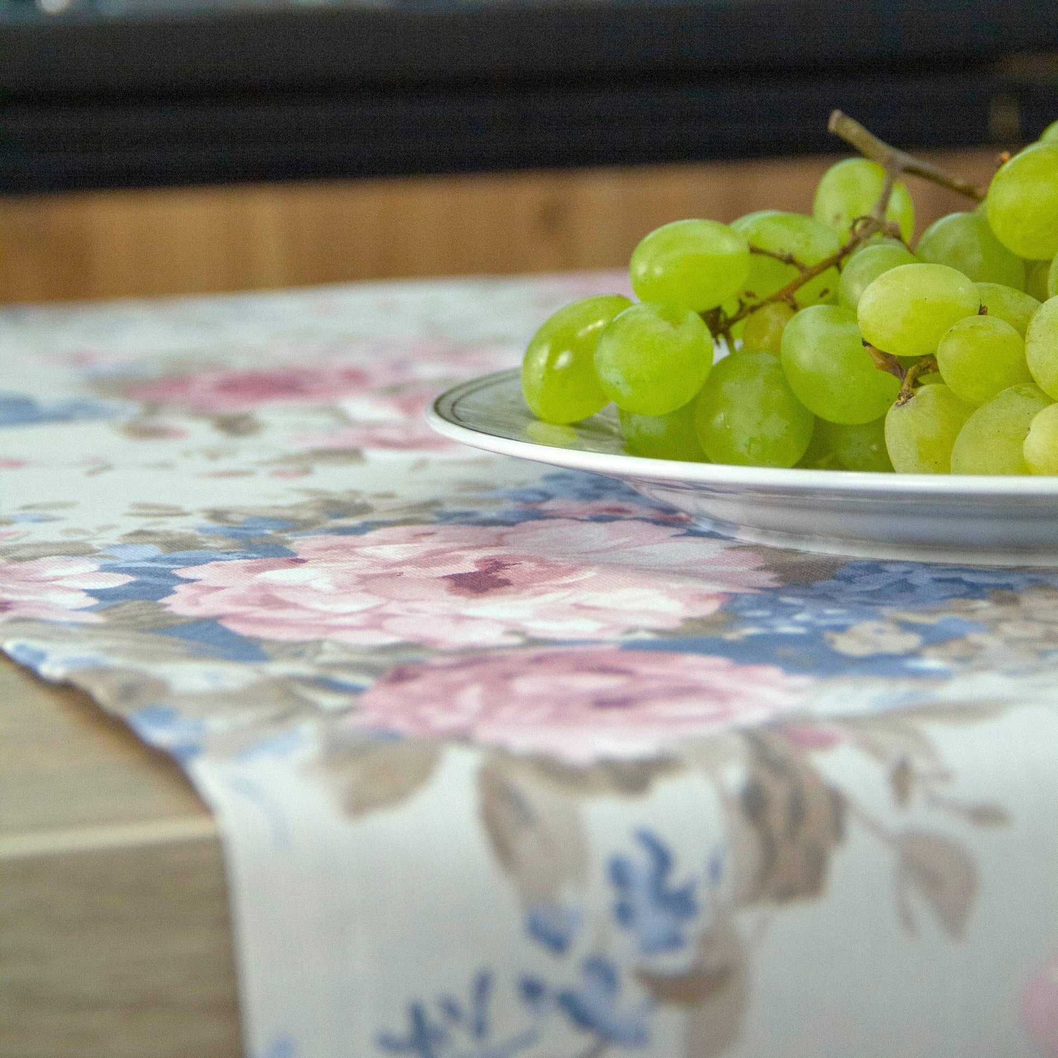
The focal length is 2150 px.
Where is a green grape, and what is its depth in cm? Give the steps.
Pixel: (568, 361)
Edges: (545, 421), (593, 297)
Size in pixels = sqrt((593 - 545)^2 + (421 - 297)^2) = 133 px
Physical size: about 2.4 cm
Distance from the camera = focal length * physical size / size in pixels = 2150 * 2.4 / 133 = 38.8 cm
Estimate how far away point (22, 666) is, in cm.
30.6
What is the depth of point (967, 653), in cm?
30.0
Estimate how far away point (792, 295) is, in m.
0.383
